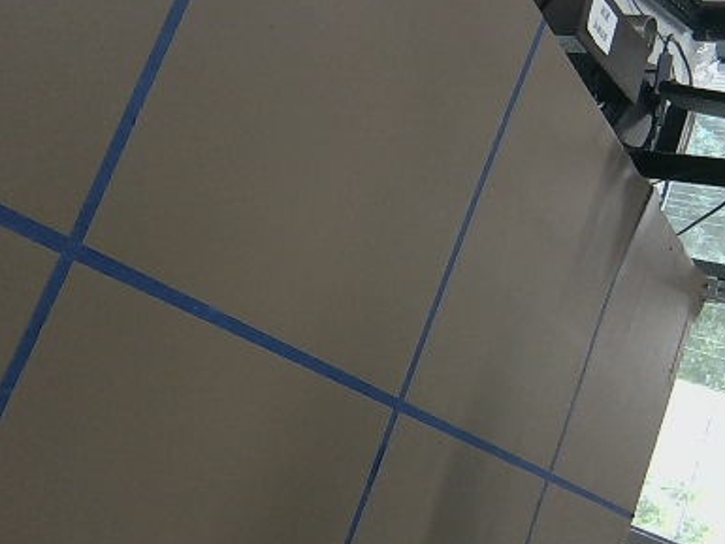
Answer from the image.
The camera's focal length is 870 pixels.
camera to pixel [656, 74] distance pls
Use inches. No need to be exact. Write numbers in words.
Fifty inches.

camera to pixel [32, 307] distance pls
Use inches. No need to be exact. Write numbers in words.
Eighteen inches.

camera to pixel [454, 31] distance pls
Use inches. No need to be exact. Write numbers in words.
Twenty-nine inches.

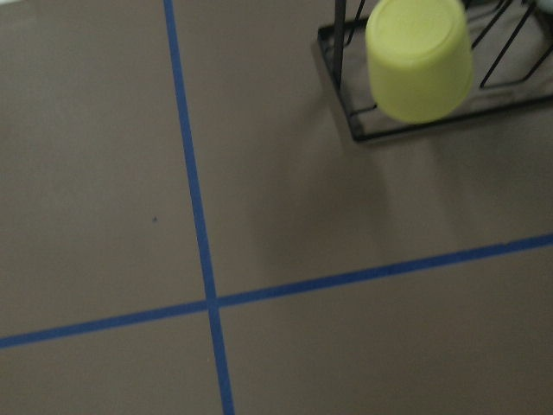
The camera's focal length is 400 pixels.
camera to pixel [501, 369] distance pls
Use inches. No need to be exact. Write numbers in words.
Thirteen inches.

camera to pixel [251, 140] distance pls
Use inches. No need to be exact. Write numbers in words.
Sixteen inches.

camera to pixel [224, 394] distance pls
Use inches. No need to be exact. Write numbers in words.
Fourteen inches.

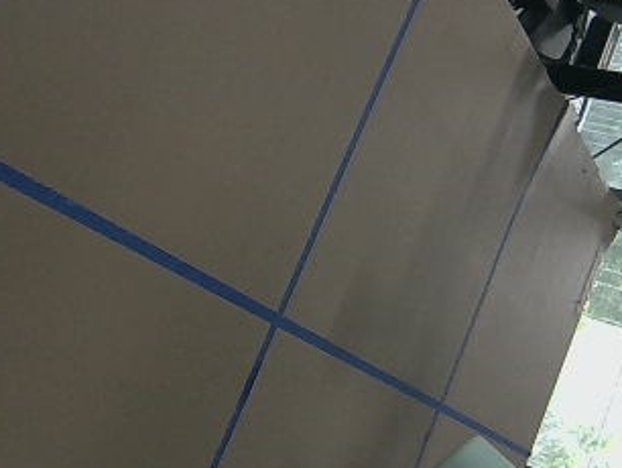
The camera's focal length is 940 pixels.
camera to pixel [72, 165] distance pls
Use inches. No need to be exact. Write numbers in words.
Twenty-two inches.

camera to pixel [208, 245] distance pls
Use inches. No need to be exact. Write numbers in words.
Twenty-seven inches.

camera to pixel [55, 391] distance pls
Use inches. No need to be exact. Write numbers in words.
Twenty-three inches.

